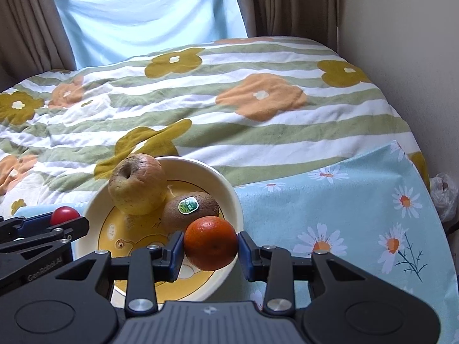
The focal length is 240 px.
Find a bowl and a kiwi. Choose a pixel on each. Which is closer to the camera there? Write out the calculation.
Bowl: pixel (117, 232), depth ~ 27.7 cm
Kiwi: pixel (190, 206), depth ~ 24.2 cm
Depths: 24.2 < 27.7
Answer: kiwi
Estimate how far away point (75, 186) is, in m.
0.604
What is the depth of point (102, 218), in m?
0.285
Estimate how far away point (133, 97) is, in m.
0.831
